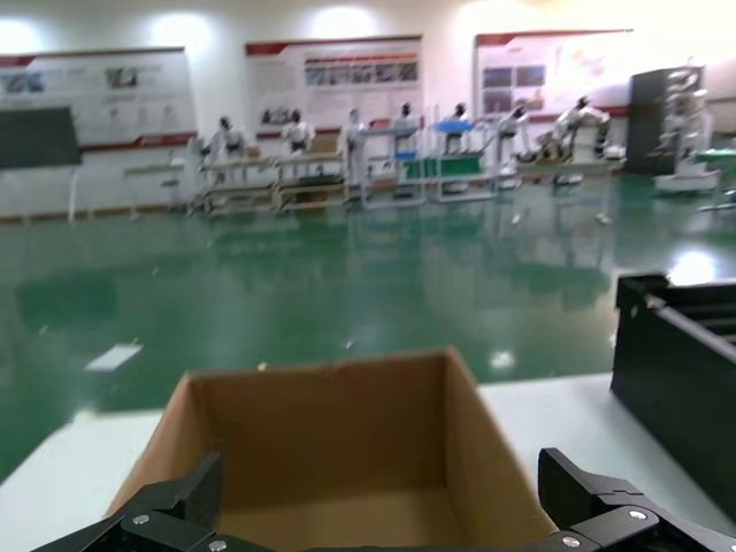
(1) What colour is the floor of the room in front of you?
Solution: The floor of the room is green.
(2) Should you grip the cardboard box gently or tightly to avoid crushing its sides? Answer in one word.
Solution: Gently
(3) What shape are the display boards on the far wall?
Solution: The display boards are rectangular.
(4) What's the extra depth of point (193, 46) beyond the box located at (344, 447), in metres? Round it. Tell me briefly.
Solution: The gap is 5.7 metres.
